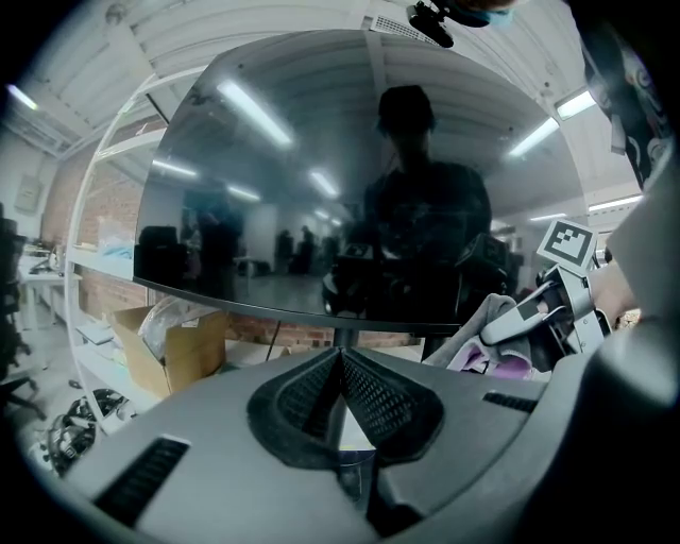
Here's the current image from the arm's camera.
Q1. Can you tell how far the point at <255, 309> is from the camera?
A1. ~200 millimetres.

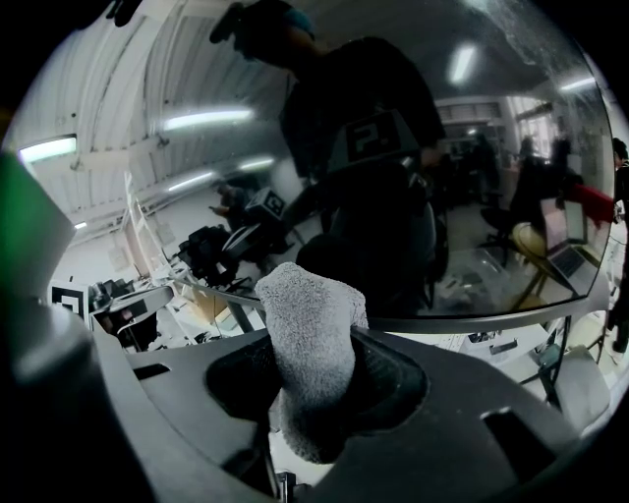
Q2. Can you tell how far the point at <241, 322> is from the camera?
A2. ~617 millimetres.

